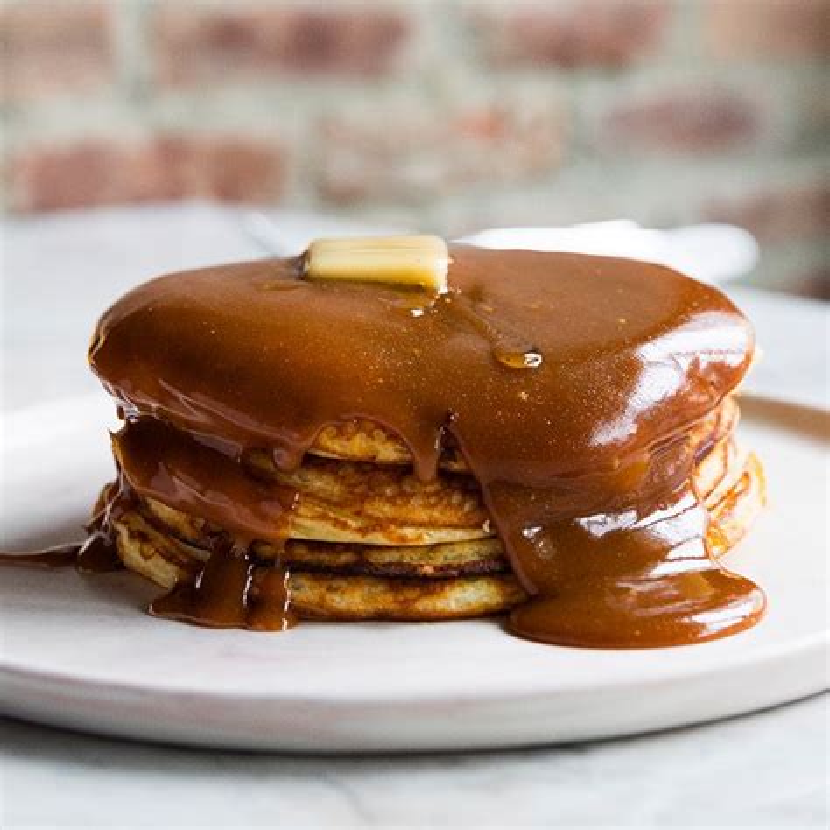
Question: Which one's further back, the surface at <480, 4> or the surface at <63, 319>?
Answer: surface at <480, 4>

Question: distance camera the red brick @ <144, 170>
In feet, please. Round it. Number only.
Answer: 6

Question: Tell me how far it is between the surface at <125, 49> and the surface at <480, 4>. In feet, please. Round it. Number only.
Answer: 1

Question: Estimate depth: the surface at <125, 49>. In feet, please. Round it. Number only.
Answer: 6

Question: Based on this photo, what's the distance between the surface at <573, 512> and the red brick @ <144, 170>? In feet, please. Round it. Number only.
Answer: 4

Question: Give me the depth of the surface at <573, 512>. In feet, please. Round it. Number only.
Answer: 3

